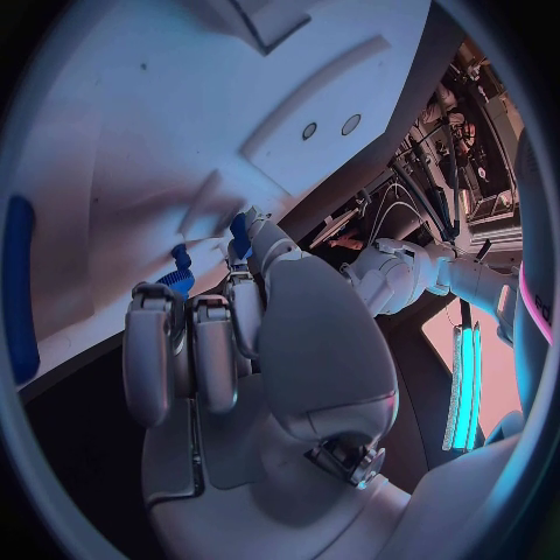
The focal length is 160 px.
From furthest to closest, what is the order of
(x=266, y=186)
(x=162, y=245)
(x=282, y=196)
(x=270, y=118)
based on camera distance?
(x=282, y=196) > (x=266, y=186) > (x=162, y=245) > (x=270, y=118)

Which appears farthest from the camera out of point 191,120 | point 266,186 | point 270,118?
point 266,186

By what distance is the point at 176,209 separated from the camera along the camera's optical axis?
8.4cm

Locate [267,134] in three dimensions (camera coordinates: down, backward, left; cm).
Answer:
(-6.6, -7.5, 0.4)

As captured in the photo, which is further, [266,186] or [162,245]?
[266,186]

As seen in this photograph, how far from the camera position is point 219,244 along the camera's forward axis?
0.172m

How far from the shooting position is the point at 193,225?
0.100 metres

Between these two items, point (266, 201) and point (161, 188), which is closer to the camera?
point (161, 188)

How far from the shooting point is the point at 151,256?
9.8 cm

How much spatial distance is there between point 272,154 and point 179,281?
13.2 centimetres

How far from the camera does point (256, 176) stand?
0.358 ft

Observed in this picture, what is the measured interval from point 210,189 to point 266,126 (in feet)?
0.149

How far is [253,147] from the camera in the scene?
7.9cm

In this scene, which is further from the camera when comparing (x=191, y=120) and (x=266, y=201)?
(x=266, y=201)

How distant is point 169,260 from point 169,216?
0.173 ft

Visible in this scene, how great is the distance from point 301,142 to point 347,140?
6.9cm

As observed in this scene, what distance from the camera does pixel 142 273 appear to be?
106mm

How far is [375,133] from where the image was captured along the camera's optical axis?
14.2 cm

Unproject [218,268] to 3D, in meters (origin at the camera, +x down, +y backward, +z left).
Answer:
(-0.015, -0.247, 0.093)

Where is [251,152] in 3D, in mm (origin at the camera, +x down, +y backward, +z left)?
(-60, -81, 14)

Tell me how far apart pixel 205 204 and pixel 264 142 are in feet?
0.158

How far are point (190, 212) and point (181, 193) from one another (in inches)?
0.73

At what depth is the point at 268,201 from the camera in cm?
15.1
